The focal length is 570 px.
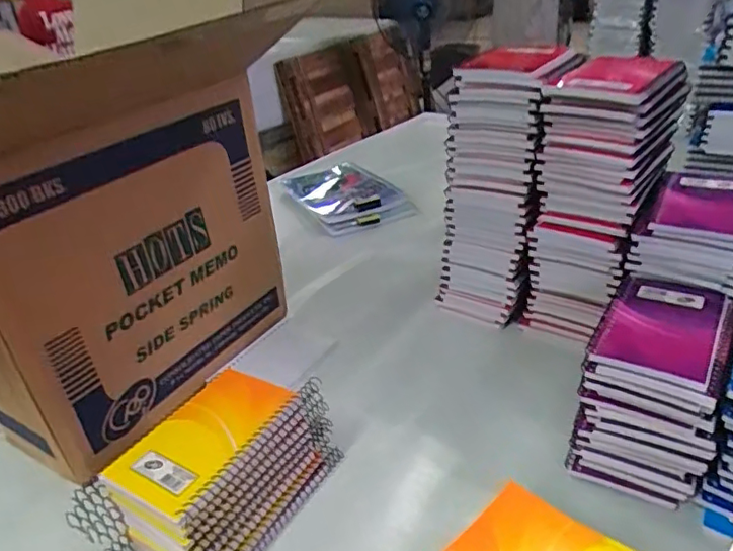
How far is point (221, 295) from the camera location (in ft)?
1.997

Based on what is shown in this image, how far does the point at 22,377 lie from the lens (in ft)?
1.458

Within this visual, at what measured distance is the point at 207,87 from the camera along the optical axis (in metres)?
0.504

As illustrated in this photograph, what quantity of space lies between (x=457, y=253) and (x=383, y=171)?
0.638 metres

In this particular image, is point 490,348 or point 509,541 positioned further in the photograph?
point 490,348

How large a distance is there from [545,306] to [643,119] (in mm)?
234

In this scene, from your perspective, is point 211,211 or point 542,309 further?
point 542,309

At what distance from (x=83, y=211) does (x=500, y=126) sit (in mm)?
389

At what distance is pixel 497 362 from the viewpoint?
0.609m

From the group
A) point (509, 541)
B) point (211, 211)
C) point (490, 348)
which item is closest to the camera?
point (509, 541)

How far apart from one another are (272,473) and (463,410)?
0.663ft

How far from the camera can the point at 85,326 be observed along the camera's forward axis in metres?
0.462

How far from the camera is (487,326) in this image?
67.1 centimetres

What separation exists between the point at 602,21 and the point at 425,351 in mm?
769

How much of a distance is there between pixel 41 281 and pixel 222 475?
0.632 feet

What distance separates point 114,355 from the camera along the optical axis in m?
0.504

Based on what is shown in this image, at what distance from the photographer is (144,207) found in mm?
494

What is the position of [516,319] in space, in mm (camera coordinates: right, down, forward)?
(175, 51, 664)

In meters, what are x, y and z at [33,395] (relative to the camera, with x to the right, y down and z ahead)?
(-0.265, 0.095, 0.455)

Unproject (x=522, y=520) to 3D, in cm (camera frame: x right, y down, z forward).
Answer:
(10.6, 16.5, 38.6)

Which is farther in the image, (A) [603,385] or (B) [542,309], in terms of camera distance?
(B) [542,309]

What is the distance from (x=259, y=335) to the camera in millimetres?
673

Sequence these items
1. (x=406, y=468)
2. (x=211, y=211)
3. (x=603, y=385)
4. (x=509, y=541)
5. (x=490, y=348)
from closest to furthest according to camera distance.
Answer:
1. (x=509, y=541)
2. (x=603, y=385)
3. (x=406, y=468)
4. (x=211, y=211)
5. (x=490, y=348)
